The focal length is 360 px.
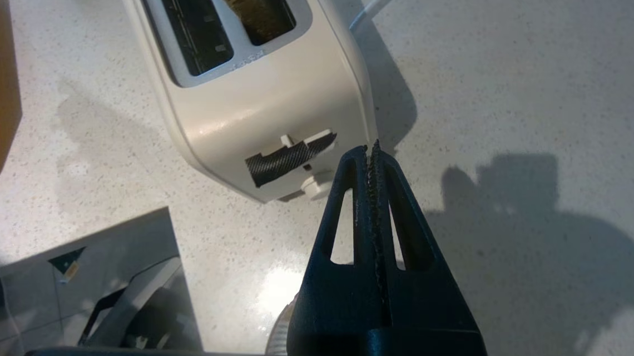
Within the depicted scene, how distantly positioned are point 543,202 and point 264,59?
28.7 cm

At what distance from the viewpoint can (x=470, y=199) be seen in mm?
344

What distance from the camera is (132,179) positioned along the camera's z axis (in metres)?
0.405

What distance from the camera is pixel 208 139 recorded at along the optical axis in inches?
8.40

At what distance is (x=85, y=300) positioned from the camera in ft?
4.322

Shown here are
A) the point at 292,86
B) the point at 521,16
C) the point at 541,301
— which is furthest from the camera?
the point at 521,16

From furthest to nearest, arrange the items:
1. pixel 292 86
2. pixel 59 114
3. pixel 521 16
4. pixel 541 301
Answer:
pixel 59 114
pixel 521 16
pixel 541 301
pixel 292 86

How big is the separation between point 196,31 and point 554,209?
0.338 meters

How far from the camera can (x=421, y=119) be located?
0.366 m

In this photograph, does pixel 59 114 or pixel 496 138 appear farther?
pixel 59 114

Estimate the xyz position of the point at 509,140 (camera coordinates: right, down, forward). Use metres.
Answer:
(0.191, -0.037, 0.347)

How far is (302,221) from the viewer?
0.358m

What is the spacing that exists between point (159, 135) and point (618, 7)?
506 millimetres

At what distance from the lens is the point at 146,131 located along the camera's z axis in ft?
1.343

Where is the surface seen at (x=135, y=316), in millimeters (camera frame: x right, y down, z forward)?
(-524, 401, 1055)

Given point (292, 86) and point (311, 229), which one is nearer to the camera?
point (292, 86)

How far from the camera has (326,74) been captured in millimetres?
208

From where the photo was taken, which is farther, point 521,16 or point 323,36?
point 521,16

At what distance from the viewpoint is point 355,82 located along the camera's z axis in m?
0.212

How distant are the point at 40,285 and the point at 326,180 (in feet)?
5.028

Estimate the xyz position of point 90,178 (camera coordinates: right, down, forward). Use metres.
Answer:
(-0.256, 0.001, 0.414)

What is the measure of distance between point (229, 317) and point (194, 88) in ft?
0.769

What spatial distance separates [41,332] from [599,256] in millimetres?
1672
